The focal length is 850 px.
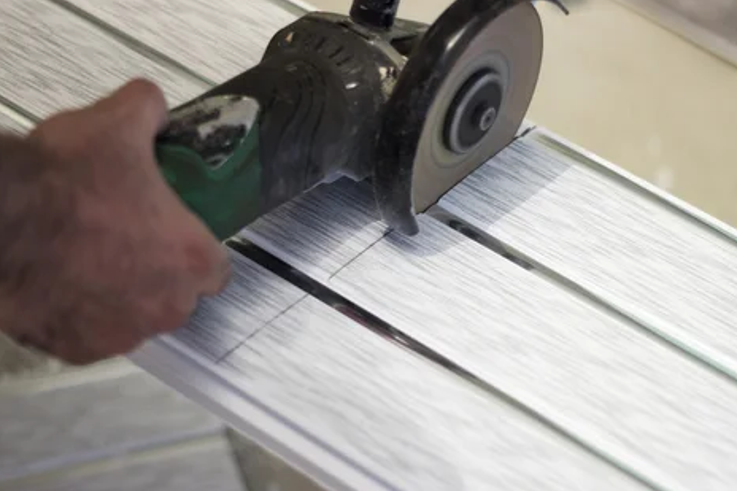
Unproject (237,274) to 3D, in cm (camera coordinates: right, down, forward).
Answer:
(-10, 2, 62)

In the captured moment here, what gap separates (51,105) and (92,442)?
283 mm

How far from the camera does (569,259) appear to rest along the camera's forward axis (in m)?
0.67

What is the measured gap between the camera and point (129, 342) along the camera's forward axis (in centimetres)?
47

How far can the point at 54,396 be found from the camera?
0.69 m

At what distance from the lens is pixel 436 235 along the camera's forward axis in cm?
67

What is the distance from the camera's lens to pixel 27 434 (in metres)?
0.68

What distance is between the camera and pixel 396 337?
1.99 ft

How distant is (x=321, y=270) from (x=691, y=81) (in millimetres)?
795

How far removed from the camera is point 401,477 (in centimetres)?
55

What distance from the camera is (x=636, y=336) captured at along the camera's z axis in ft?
2.06

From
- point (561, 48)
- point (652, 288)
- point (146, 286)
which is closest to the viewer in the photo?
point (146, 286)

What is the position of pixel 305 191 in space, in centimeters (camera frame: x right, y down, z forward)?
(-5, -4, 62)

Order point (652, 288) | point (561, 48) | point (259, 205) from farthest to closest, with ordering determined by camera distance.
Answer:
point (561, 48) > point (652, 288) > point (259, 205)

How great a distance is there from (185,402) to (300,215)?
0.58 feet

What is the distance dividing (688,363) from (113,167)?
427 mm

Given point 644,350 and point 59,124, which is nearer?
point 59,124

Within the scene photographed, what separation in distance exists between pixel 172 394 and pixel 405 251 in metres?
0.22

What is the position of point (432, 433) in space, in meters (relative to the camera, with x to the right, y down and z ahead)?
(0.04, 0.13, 0.57)

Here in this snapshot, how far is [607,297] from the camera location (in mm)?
648

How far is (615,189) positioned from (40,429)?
513 millimetres

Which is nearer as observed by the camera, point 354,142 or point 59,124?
point 59,124

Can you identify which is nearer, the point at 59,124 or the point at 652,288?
the point at 59,124
